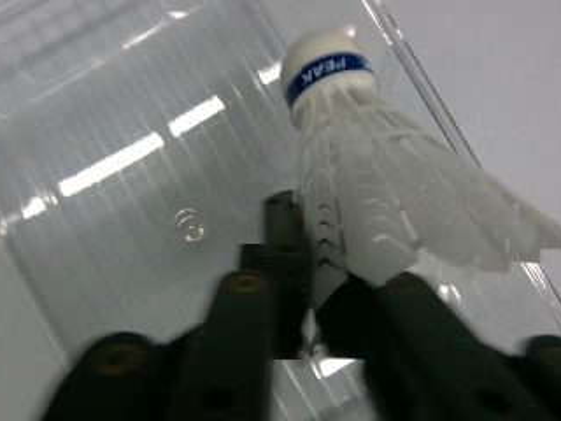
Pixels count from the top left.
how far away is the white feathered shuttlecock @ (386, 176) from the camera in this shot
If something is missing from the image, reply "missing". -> About 3.1 inches.
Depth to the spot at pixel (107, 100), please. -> It's 6.5 inches away.
